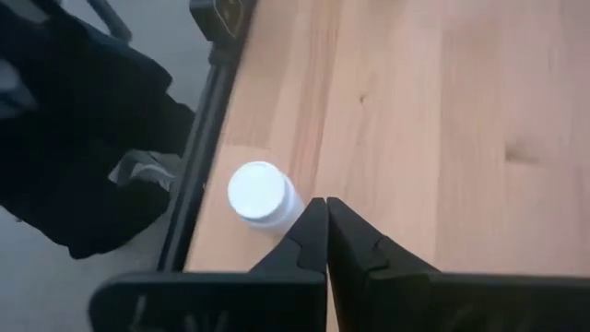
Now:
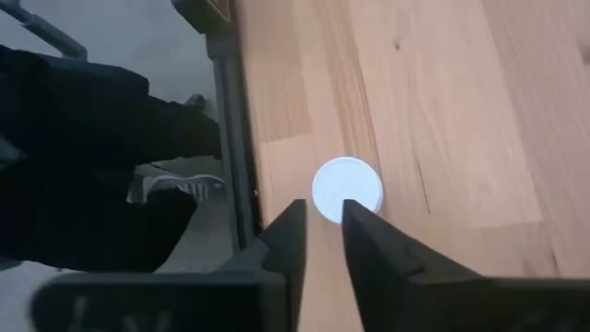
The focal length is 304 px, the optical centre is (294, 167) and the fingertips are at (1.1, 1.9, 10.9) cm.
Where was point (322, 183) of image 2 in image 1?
[239, 184]
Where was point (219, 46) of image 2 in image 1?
[221, 53]
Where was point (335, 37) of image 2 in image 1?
[315, 78]
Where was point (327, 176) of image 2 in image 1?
[244, 179]
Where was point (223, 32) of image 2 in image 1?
[227, 44]
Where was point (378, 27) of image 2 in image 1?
[352, 80]
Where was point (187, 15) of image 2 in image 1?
[198, 19]
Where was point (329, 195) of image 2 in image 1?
[245, 197]
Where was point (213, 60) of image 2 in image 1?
[211, 65]
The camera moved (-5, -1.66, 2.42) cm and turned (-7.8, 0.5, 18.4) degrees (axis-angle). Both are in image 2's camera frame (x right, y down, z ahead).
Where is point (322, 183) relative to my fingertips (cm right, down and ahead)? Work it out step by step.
Match in image 1: (239, 184)
Lens distortion: small
Without the rotation = (239, 184) rotated by (7.8, -0.5, -18.4) degrees = (238, 160)
Shift in x = 238 - 322 = -84 px
Pixels from centre = 238 - 294 = -56 px
Depth = (focal length · move right - pixels from centre · move ahead) / shift = (304 · (-5) - (-56) · 2.42) / (-84) = (-1520 - (-135.52)) / (-84) = -1384.48 / (-84) = 16.5 cm
Right of the camera = (x - centre x) · depth / focal length = (322 - 294) · 16.5 / 304 = 1.5 cm
Down from the camera = (y - centre y) · depth / focal length = (183 - 167) · 16.5 / 304 = 0.9 cm
Offset = (right, down, depth) - fingertips = (1.5, 0.9, 16.5) - (1.1, 1.9, 10.9) = (0.4, -1.0, 5.6) cm
Between the fingers? no
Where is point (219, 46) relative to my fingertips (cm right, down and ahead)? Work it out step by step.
Match in image 1: (221, 53)
Lens distortion: small
Without the rotation = (221, 53) rotated by (7.8, -0.5, -18.4) degrees = (173, 35)
Shift in x = 173 - 219 = -46 px
Pixels from centre = 173 - 294 = -121 px
Depth = (focal length · move right - pixels from centre · move ahead) / shift = (304 · (-5) - (-121) · 2.42) / (-46) = (-1520 - (-292.82)) / (-46) = -1227.18 / (-46) = 26.7 cm
Right of the camera = (x - centre x) · depth / focal length = (219 - 294) · 26.7 / 304 = -6.6 cm
Down from the camera = (y - centre y) · depth / focal length = (46 - 167) · 26.7 / 304 = -10.6 cm
Offset = (right, down, depth) - fingertips = (-6.6, -10.6, 26.7) - (1.1, 1.9, 10.9) = (-7.7, -12.5, 15.8) cm
Between the fingers? no
